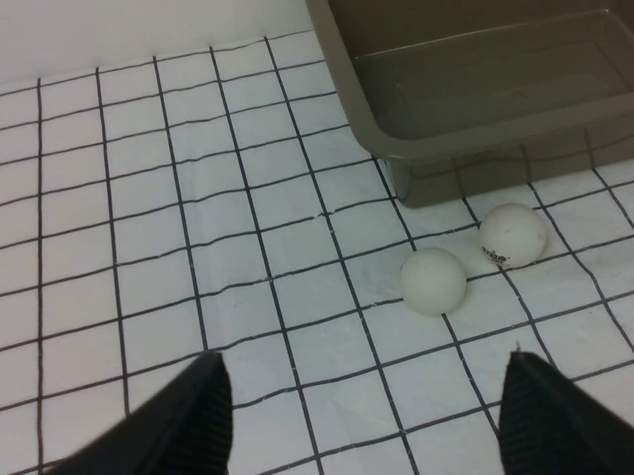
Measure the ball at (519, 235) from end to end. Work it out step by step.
True size ~ 3.9 cm
Opposite edges: (480, 235), (547, 235)
Size in pixels = 547 - 480 = 67 px
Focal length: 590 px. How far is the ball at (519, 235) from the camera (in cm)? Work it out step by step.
Depth = focal length * true size / size in pixels = 590 * 3.9 / 67 = 34.3 cm
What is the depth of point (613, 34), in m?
0.514
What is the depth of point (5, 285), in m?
0.391
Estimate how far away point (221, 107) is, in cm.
48.2
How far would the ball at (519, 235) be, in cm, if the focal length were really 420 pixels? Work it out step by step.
Depth = focal length * true size / size in pixels = 420 * 3.9 / 67 = 24.4 cm
